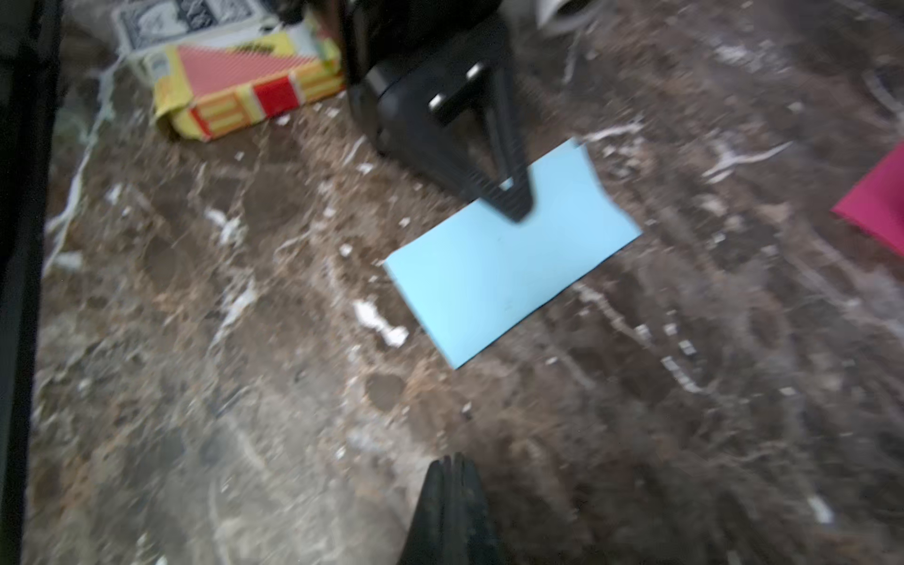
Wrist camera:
how far away is the blue paper at (485, 267) from the camera in this shot
Answer in centimetres. 15.4 cm
Width across the blue paper at (485, 267), please. Answer in centimetres. 5.8 cm
